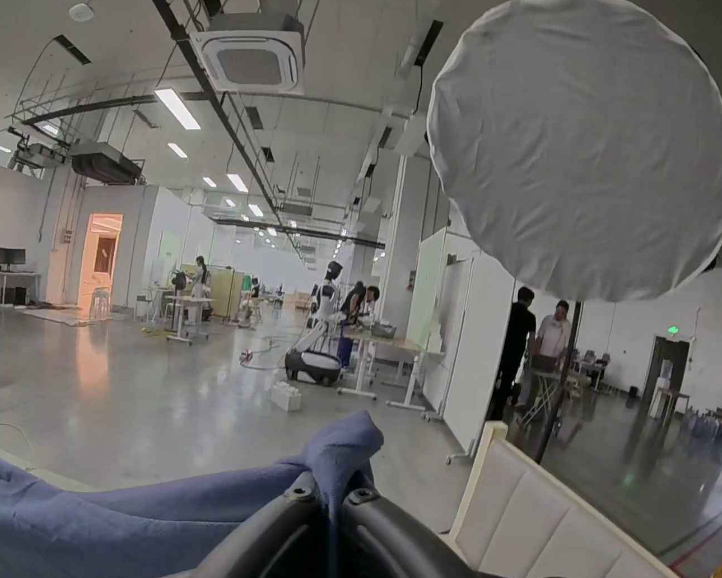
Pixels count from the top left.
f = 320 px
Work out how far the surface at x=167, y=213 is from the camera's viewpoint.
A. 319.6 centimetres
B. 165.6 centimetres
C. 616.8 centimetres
C

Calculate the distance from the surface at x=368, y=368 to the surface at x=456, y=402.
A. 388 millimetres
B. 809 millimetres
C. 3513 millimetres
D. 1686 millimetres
D

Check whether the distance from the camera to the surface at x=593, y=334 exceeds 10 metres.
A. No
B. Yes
A

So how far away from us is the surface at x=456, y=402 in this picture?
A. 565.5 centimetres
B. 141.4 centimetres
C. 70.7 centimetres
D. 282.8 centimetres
D

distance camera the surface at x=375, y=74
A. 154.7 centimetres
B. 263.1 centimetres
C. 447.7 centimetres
C

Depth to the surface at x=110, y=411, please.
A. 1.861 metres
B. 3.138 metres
A

